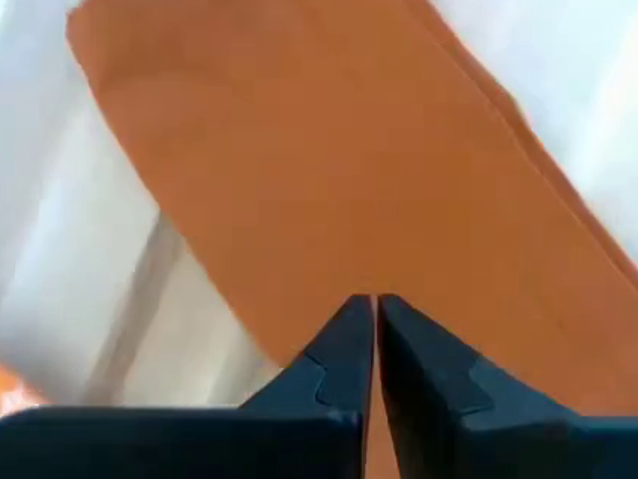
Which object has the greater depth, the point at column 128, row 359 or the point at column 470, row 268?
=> The point at column 128, row 359.
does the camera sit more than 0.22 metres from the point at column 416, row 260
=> No.
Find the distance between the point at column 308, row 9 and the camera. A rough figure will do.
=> 0.16 metres.
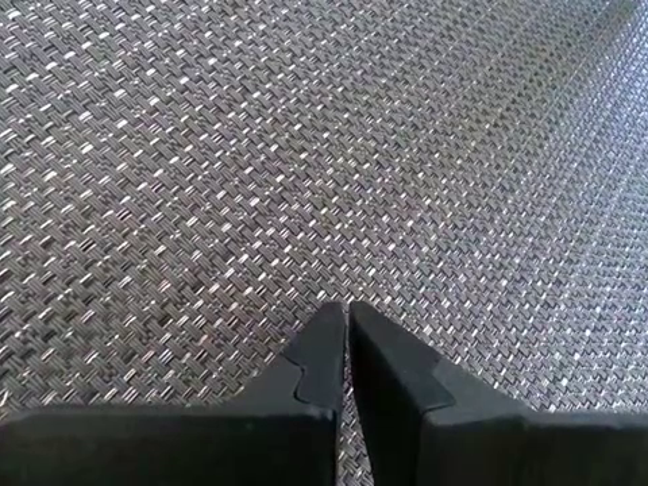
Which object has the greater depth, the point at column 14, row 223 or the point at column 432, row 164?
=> The point at column 432, row 164.
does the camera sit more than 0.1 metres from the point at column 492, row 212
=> Yes.
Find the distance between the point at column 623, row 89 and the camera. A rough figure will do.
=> 0.20 metres.
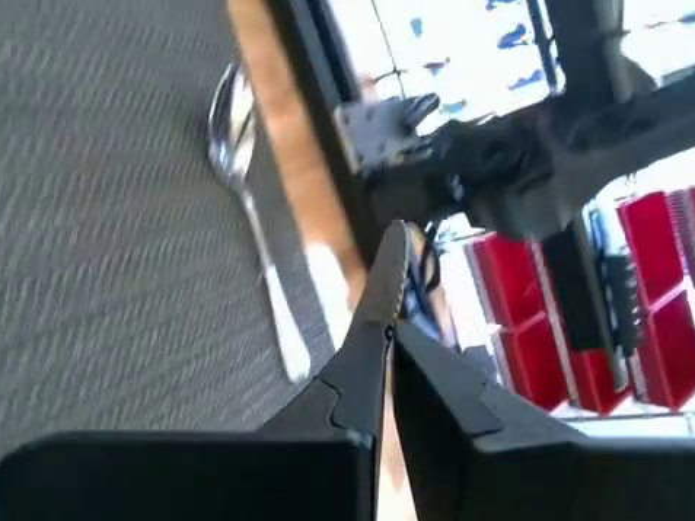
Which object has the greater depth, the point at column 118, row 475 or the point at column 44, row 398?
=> The point at column 44, row 398.
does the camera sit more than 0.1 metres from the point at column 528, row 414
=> No.
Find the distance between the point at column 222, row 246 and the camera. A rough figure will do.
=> 0.25 metres.
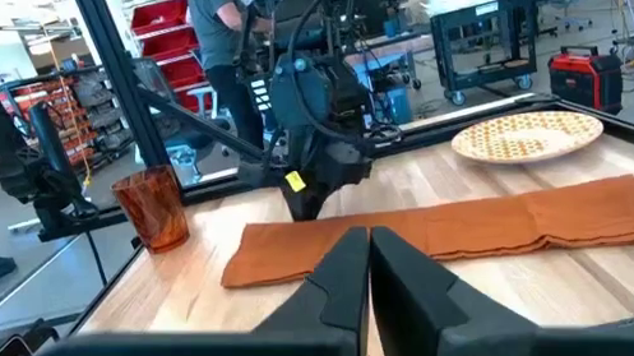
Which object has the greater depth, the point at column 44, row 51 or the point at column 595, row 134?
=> The point at column 44, row 51.
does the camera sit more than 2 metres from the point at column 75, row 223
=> No.
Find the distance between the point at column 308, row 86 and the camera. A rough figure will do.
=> 0.43 metres.
